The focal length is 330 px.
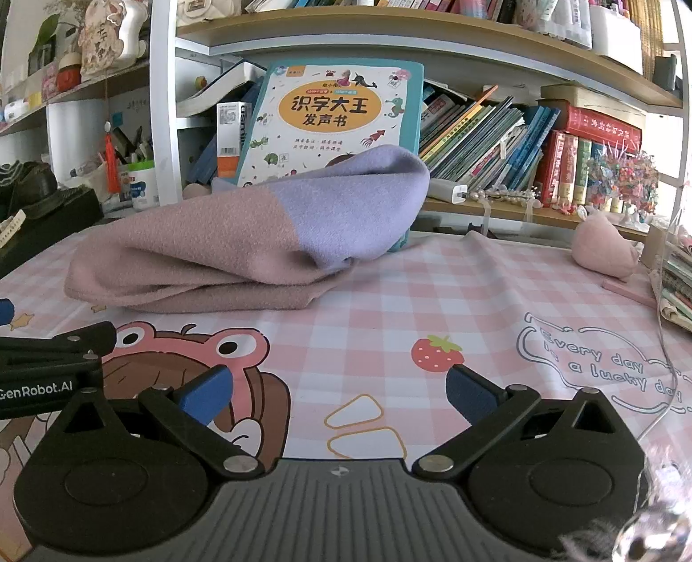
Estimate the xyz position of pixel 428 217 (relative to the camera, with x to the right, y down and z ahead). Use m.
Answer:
(0.123, -0.095, 0.483)

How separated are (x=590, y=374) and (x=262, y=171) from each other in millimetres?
441

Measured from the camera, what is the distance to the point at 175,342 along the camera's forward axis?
8.79 inches

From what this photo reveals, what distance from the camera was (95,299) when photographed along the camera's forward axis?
21.1 centimetres

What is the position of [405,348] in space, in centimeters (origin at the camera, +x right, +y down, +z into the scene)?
(4.2, 4.8, 23.0)

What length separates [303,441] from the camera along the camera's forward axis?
0.16m

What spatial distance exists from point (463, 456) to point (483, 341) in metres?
0.20

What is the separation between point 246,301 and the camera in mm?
260

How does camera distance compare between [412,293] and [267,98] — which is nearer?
[412,293]

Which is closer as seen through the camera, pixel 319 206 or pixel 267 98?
pixel 319 206

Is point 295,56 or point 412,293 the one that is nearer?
point 412,293

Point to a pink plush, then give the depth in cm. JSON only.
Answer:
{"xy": [607, 250], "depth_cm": 34.0}

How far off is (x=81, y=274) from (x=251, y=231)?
14.9 centimetres

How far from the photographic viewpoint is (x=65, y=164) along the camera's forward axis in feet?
1.86

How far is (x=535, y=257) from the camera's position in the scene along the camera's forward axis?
39.7 cm

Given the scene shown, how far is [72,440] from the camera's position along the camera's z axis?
4.7cm

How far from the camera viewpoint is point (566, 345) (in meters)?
0.23

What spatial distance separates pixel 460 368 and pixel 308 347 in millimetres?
132
